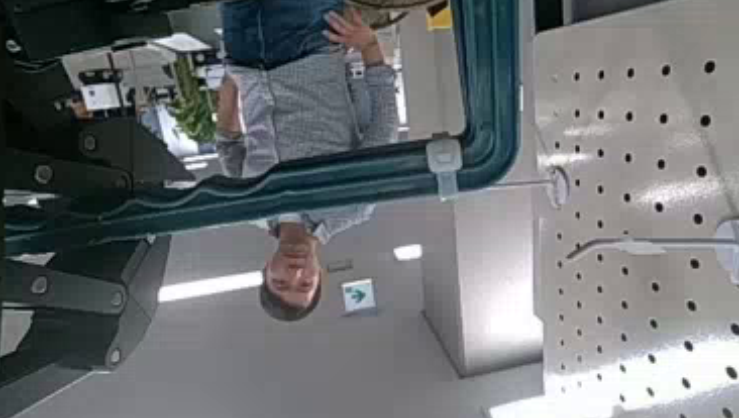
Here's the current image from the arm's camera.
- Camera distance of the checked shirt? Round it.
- 1.3 m
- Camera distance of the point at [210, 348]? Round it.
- 3.0 m
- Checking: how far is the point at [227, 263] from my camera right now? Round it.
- 3.6 m
